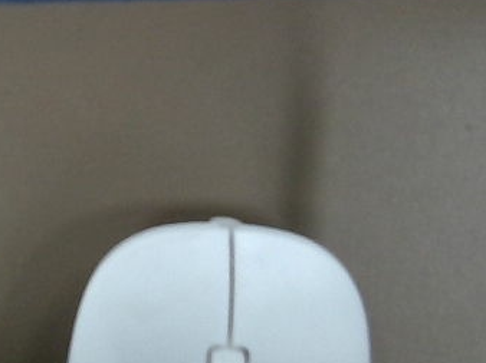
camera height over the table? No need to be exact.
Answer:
124 millimetres
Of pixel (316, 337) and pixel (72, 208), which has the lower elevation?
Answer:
Pixel (72, 208)
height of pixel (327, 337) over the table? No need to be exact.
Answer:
21 millimetres
